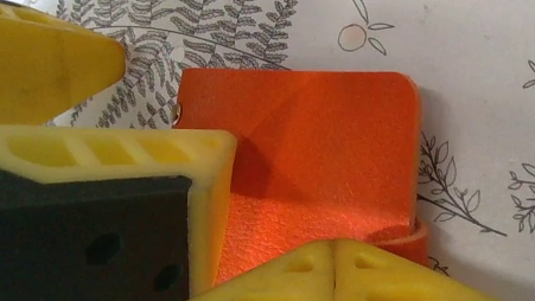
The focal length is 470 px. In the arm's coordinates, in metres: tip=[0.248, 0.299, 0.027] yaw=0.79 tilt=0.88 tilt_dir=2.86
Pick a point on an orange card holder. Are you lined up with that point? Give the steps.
Orange card holder: pixel (314, 145)
Where the gripper would land if lowered straight down: (373, 262)
Gap right in the image ~ -0.008 m
Gap up in the image ~ 0.027 m
Image right, in the arm's axes = (cos(yaw), sin(yaw)) = (cos(0.79), sin(0.79)) = (0.704, 0.710)
Image up, in the arm's axes = (-sin(yaw), cos(yaw)) = (-0.710, 0.704)
Move = gap right * image right + gap up * image up = -0.008 * (0.704, 0.710) + 0.027 * (-0.710, 0.704) = (-0.025, 0.013) m
Goal = tip + move = (0.248, 0.299) + (-0.025, 0.013) = (0.223, 0.312) m
Distance to move = sqrt((-0.025)**2 + 0.013**2) = 0.028 m
Lined up (within 0.02 m)? 0.028 >= 0.02, so no
